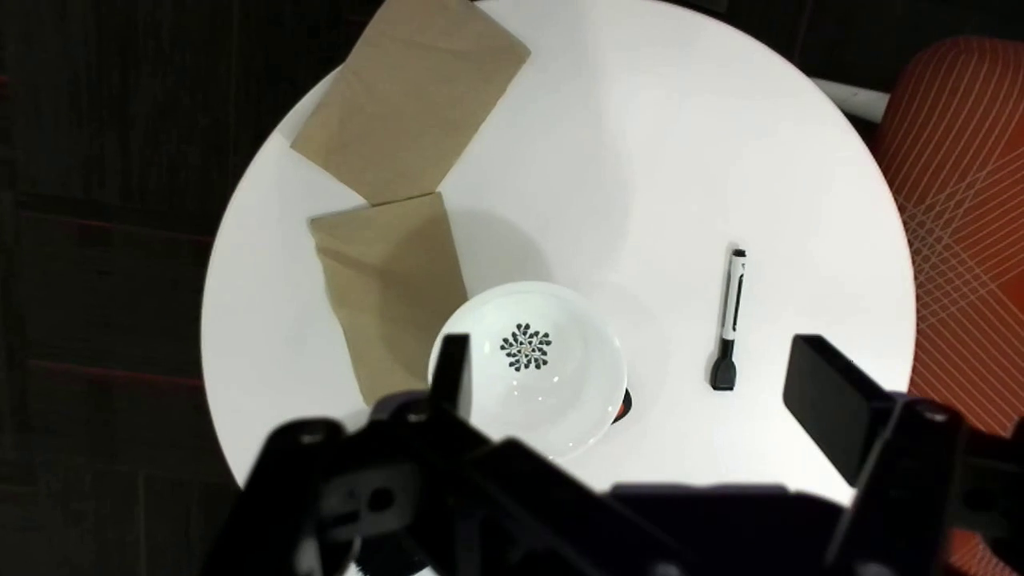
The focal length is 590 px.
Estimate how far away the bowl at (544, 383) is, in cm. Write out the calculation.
True span ≈ 14.4 cm
Edges: (452, 315), (615, 415)
Span in the image = √((615 - 452)² + (415 - 315)²) = 191 px
Distance = focal length × true span / span in the image = 590 × 14.4 / 191 = 44.5 cm
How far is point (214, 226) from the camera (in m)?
1.18
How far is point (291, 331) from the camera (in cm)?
47.4
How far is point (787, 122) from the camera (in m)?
0.45
